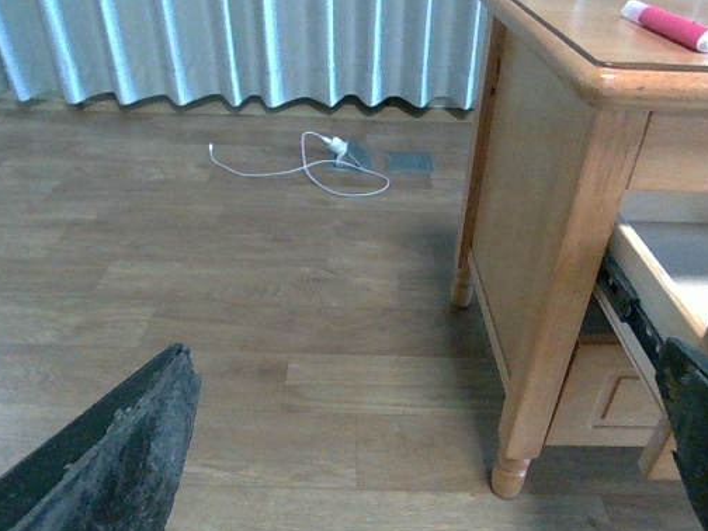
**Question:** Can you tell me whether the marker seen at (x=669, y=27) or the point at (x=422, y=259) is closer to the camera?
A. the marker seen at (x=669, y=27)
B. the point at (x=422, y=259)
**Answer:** A. the marker seen at (x=669, y=27)

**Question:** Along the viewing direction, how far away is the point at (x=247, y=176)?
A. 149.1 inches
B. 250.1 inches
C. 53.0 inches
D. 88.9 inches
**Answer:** C. 53.0 inches

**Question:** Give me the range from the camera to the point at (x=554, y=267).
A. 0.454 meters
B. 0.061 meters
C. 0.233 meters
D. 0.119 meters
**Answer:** A. 0.454 meters

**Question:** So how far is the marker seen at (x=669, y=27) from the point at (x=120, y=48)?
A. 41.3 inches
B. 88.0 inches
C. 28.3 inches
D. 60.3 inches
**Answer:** D. 60.3 inches

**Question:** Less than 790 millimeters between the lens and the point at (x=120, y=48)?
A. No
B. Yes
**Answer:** A. No

